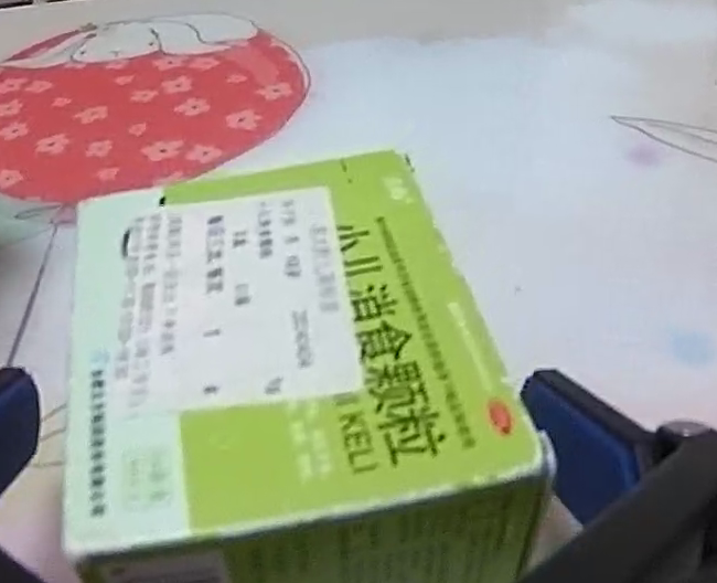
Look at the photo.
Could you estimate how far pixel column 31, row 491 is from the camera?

16.1 centimetres

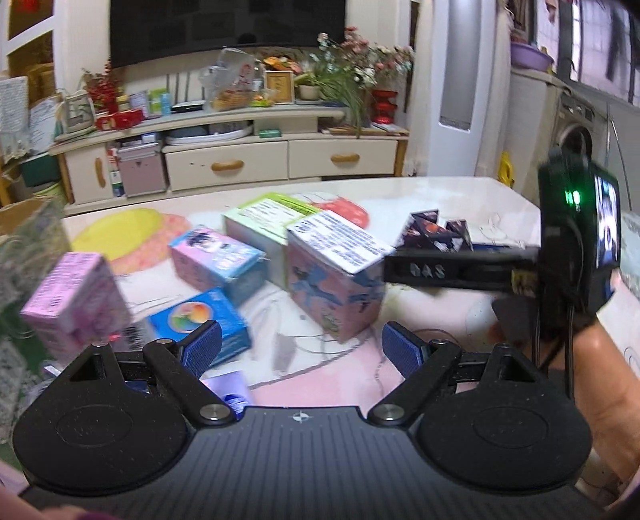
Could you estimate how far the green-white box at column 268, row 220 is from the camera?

32.0 centimetres

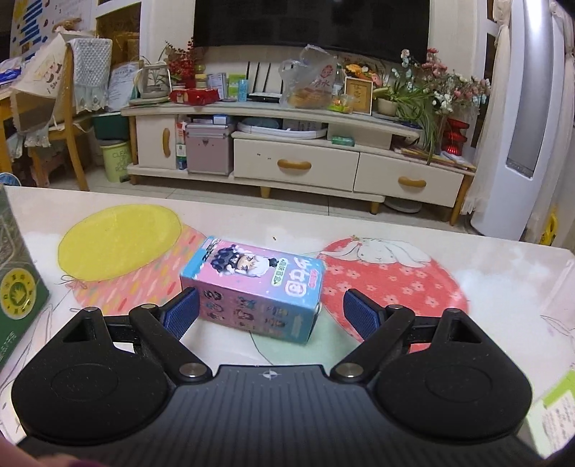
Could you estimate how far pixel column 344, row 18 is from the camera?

93.6 centimetres

